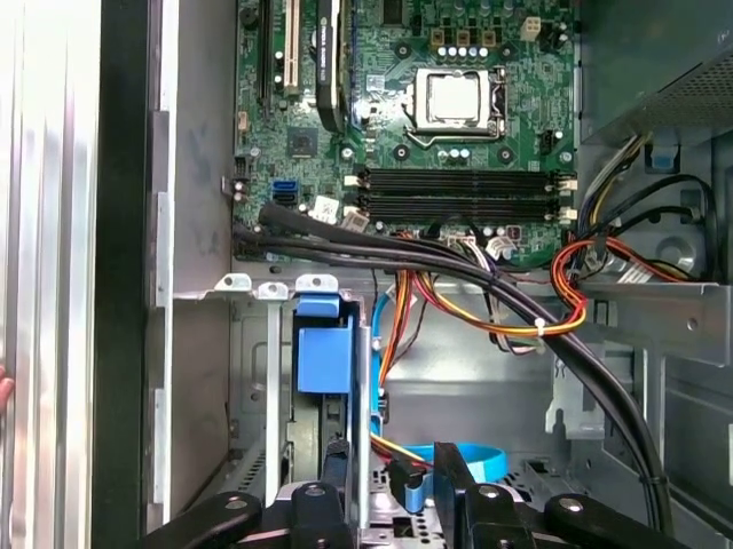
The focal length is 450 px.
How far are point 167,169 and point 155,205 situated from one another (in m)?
0.015

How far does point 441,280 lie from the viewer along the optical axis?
13.31 inches

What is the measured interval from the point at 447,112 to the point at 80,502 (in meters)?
0.401

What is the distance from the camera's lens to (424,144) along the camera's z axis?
32.1 cm

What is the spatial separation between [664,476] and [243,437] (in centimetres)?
26.3

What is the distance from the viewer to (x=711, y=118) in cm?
28.2

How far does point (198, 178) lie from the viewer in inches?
10.28

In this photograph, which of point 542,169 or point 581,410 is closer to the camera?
point 581,410

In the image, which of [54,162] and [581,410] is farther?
[54,162]

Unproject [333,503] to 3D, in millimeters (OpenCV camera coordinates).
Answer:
(-7, 50, 100)

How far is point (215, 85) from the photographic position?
0.286 metres

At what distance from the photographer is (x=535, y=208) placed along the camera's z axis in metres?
0.317

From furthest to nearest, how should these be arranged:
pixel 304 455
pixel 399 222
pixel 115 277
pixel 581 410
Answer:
pixel 399 222
pixel 581 410
pixel 304 455
pixel 115 277

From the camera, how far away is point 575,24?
0.328 metres

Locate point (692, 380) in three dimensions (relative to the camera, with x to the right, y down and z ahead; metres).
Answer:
(0.195, 0.060, 0.268)

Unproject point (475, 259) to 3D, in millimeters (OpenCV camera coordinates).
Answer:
(68, -13, 282)

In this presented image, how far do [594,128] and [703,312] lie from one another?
0.169 metres

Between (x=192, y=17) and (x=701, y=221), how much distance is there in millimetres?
366

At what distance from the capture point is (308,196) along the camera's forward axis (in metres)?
0.323

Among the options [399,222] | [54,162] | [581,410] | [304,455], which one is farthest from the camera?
[54,162]

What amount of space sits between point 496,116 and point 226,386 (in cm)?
27.2

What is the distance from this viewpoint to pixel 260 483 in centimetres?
26.4

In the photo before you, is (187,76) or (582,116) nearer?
(187,76)
